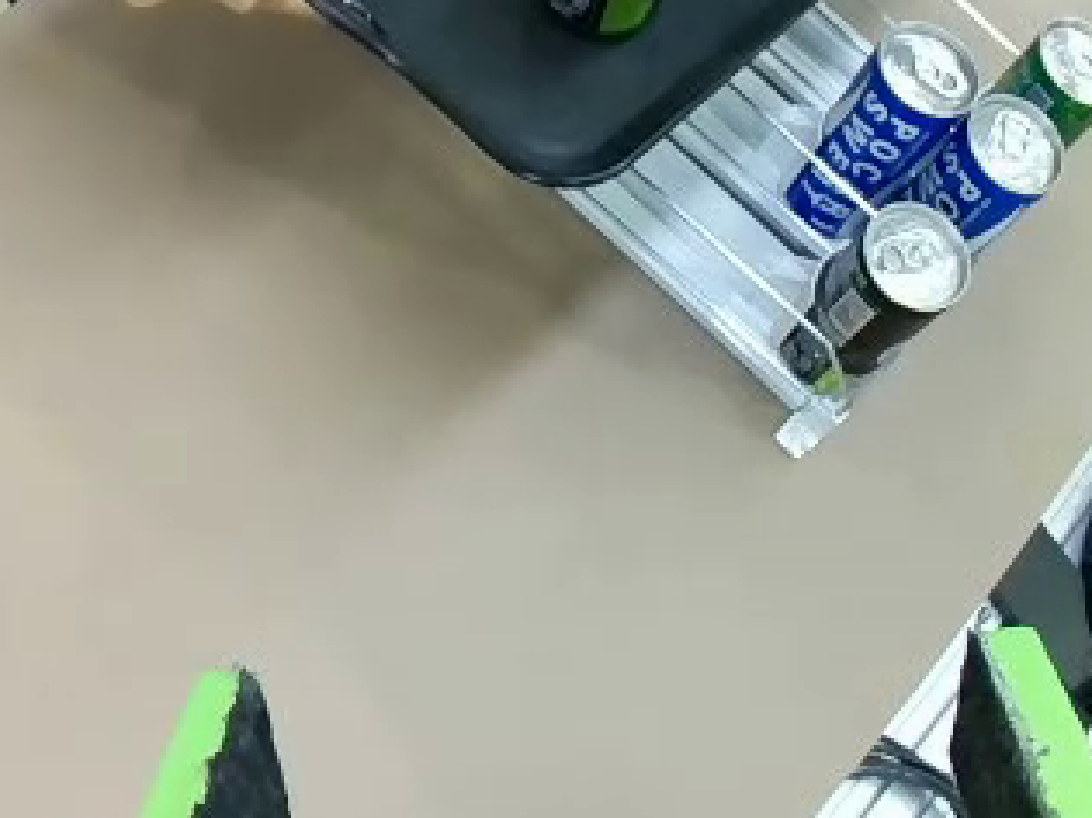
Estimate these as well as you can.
The Pepsi can at column 916, row 84 measures 4 cm across.
Depth-wise, of the Pepsi can at column 916, row 84 and the rack at column 695, row 213, the nearer is the Pepsi can.
